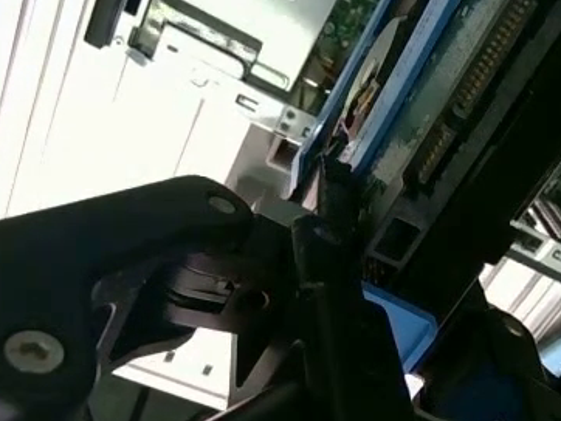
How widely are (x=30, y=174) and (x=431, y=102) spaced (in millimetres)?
489

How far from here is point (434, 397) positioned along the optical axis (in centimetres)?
12.0

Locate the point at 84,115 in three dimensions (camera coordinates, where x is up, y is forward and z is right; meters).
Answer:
(0.075, 0.520, -0.156)

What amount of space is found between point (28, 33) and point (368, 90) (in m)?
0.399

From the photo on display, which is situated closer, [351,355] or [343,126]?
[351,355]

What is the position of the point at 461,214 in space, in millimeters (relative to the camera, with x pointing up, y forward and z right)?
(-1, 113, 34)

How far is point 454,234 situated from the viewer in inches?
4.53

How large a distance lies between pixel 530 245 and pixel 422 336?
0.260m

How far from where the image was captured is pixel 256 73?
0.331 meters

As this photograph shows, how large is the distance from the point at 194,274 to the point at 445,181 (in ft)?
0.160

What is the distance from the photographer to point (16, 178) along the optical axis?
21.66 inches

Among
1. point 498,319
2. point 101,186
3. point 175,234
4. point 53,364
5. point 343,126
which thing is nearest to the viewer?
point 53,364

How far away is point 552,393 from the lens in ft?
0.310

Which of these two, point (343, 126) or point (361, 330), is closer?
point (361, 330)

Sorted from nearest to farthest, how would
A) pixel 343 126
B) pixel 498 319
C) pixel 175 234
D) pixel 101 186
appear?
pixel 175 234 → pixel 498 319 → pixel 343 126 → pixel 101 186

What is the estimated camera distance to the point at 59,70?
1.659 ft

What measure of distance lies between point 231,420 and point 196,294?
36mm

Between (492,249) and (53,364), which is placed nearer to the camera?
(53,364)

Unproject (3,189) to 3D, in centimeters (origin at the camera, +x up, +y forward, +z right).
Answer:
(1.7, 55.6, -23.5)

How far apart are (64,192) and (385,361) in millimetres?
511

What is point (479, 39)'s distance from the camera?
0.108 meters

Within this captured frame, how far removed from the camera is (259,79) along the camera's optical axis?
1.083 ft

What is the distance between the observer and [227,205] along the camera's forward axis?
0.111m
